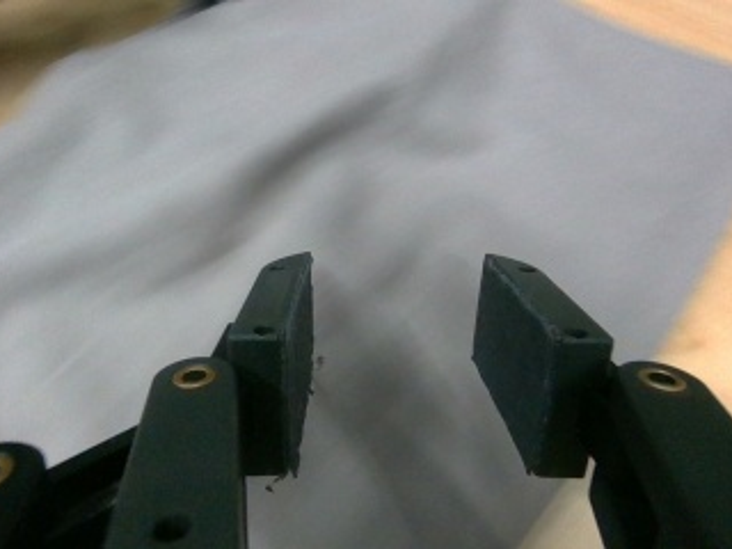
<question>Determine whether point (408, 337) or point (650, 142) is closer to the camera.</question>
<answer>point (408, 337)</answer>
<question>Do you think point (374, 209) or point (573, 504) is closer to the camera?</question>
<answer>point (573, 504)</answer>
<question>Estimate depth: point (659, 37).</question>
<answer>approx. 20.7cm</answer>
<question>Which is the far one, point (261, 300) or point (696, 351)?</question>
<answer>point (696, 351)</answer>
